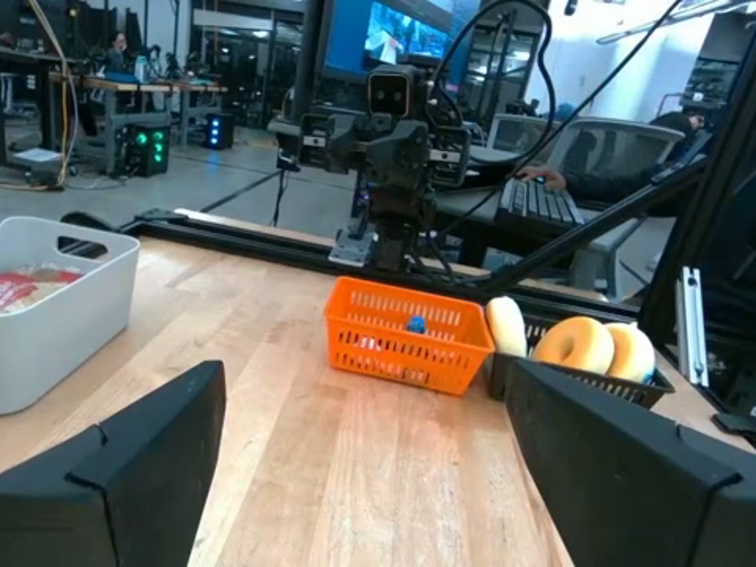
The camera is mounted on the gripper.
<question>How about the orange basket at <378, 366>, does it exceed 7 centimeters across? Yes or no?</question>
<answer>Yes</answer>
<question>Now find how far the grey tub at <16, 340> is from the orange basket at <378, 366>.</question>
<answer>About 29.0 centimeters, straight-line.</answer>
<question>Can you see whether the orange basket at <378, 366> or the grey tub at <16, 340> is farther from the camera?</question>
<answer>The orange basket is the more distant one.</answer>
